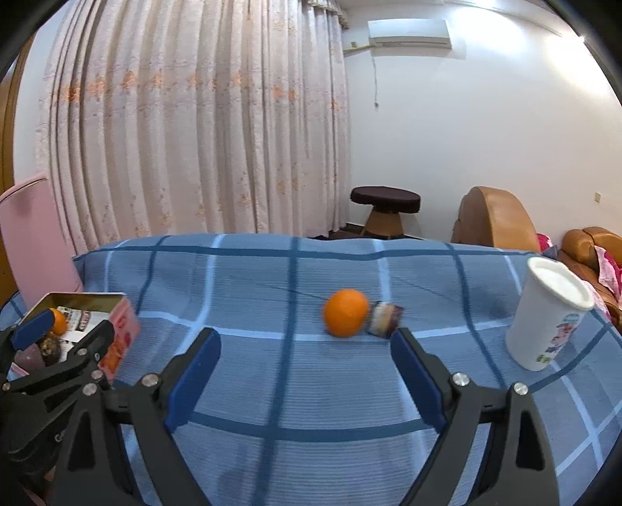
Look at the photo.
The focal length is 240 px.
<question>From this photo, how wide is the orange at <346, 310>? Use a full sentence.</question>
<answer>To fit around the orange at <346, 310>, the fingers should spread 4.2 centimeters.</answer>
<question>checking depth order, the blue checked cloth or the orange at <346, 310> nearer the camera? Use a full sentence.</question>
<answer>Between the blue checked cloth and the orange at <346, 310>, the one closer to the camera is the blue checked cloth.</answer>
